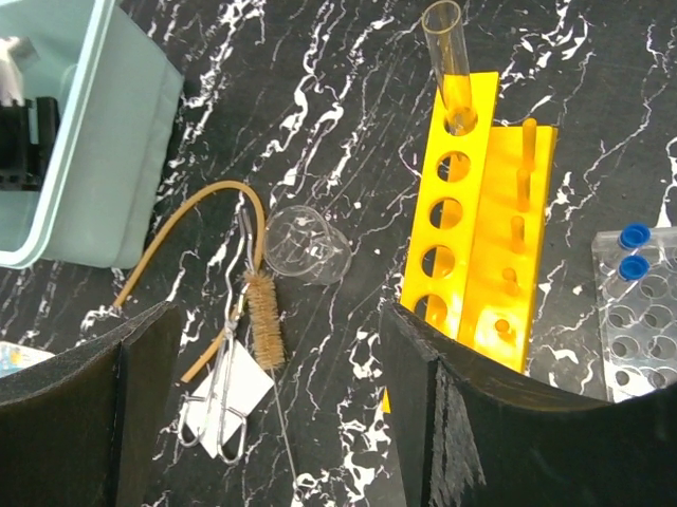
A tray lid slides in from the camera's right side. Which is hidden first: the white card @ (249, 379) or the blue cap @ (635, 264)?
the blue cap
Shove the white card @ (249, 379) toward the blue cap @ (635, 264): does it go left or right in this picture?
right
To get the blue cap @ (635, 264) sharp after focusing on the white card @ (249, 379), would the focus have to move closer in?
yes
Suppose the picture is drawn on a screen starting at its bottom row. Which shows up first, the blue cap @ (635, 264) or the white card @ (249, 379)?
the white card
